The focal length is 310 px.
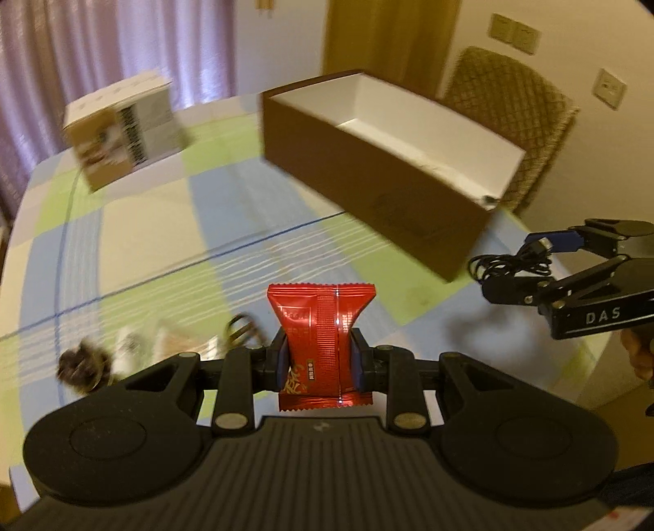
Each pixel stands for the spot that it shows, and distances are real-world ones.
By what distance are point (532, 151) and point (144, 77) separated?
94.8 centimetres

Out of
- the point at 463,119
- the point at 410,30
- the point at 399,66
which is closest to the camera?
the point at 463,119

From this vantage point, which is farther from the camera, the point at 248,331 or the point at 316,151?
the point at 316,151

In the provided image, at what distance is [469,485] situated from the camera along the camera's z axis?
3.8cm

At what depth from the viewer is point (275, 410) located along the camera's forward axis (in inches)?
9.48

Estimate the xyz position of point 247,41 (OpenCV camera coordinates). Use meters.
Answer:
(-0.312, -0.925, 1.017)

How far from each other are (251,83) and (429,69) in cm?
75.1

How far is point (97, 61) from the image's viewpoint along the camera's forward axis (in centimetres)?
84.7

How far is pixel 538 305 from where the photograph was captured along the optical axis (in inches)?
5.70

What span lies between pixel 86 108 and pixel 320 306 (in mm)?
493

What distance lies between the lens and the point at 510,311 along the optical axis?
32.3 centimetres

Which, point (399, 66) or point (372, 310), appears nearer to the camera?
point (372, 310)

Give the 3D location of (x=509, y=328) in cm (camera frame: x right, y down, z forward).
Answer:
(22.3, 8.1, 30.7)

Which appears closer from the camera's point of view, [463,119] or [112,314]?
[112,314]

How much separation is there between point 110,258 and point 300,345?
325 millimetres

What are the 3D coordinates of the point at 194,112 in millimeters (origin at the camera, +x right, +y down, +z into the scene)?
(-280, -327, 575)

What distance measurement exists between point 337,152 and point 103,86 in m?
1.359

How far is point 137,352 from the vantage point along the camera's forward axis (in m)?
0.239

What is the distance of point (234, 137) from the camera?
51.0cm

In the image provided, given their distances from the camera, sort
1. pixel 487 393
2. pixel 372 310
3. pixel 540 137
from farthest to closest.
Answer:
pixel 540 137, pixel 372 310, pixel 487 393

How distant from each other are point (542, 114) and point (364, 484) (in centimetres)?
93.1

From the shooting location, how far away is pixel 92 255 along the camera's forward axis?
0.322m

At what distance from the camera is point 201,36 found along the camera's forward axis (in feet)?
3.447
